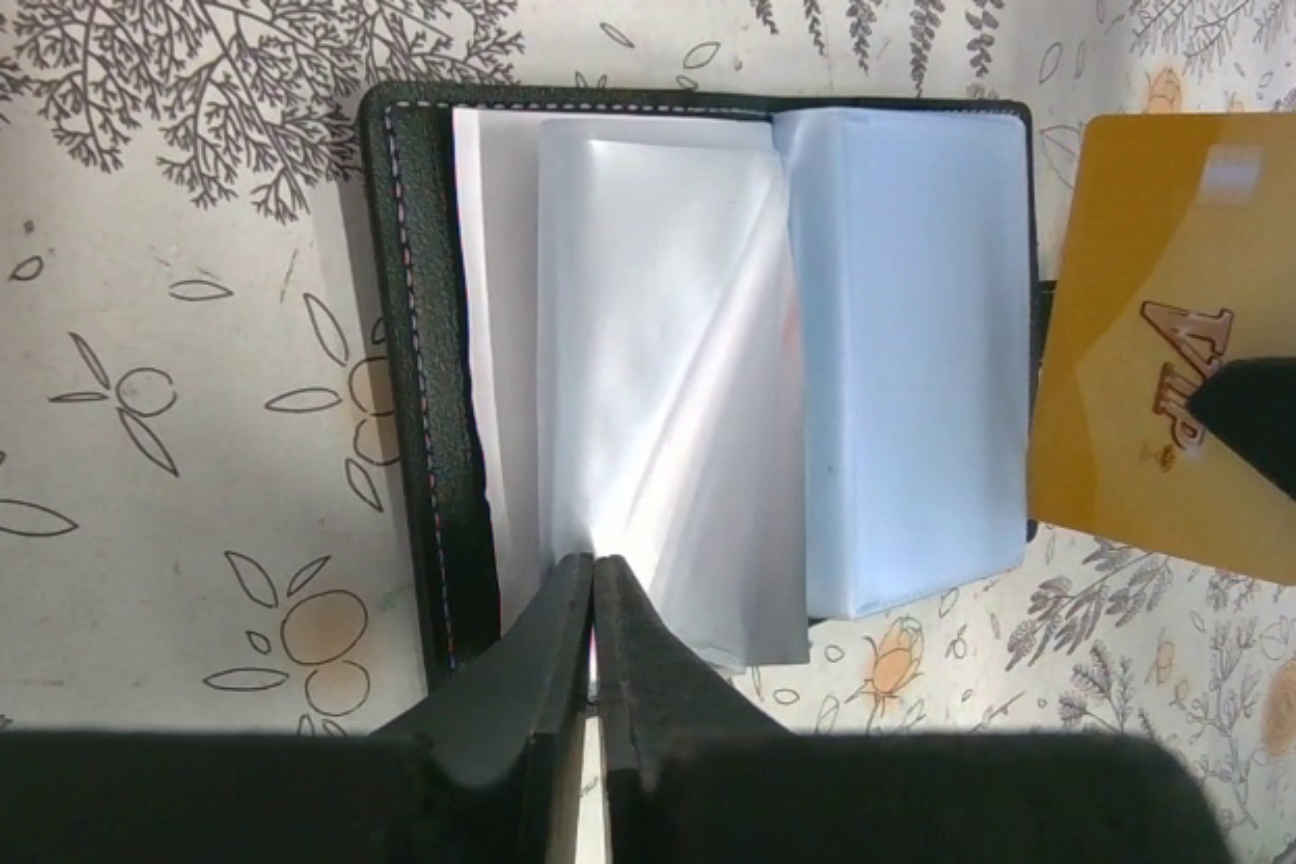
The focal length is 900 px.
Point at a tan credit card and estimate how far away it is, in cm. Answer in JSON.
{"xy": [1240, 221], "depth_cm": 16.1}
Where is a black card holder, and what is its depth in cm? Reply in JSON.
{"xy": [403, 113], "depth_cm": 12.3}
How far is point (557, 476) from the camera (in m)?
0.137
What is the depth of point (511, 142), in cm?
12.9
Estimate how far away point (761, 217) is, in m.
0.152
